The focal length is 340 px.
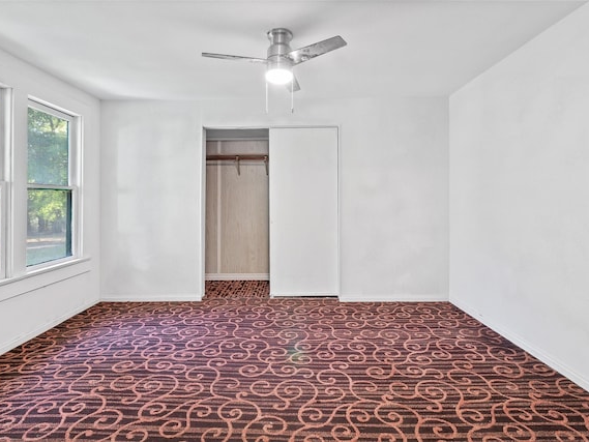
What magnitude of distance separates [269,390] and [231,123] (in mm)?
3351

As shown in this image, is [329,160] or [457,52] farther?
[329,160]

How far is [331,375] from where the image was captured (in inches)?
99.8

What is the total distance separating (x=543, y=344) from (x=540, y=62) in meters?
2.25

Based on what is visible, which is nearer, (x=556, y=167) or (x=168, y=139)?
(x=556, y=167)

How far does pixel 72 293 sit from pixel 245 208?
2798 millimetres

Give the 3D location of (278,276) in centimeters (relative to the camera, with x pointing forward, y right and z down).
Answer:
(468, -22, 77)

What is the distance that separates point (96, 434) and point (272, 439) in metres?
0.98

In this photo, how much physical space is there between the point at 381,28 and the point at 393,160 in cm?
208

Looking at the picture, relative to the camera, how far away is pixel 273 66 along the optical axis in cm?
262

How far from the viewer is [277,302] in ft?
14.6

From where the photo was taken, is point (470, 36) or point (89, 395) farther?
point (470, 36)

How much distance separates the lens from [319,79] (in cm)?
372

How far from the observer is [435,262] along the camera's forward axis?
177 inches

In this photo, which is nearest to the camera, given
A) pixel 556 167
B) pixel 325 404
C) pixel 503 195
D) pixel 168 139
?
pixel 325 404

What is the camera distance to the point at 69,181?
3.95 meters

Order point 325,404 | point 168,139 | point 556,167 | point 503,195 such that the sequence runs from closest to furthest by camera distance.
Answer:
point 325,404, point 556,167, point 503,195, point 168,139

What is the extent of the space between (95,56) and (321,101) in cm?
260

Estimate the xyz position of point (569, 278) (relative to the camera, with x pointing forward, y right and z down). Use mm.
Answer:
(2517, 1976, 417)

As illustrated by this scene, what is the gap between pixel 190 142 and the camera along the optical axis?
4.46m

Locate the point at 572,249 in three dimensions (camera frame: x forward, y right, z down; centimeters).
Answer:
(249, 198, 21)

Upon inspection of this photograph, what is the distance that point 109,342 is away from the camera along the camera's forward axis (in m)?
3.12

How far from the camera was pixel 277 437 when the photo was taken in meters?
1.87
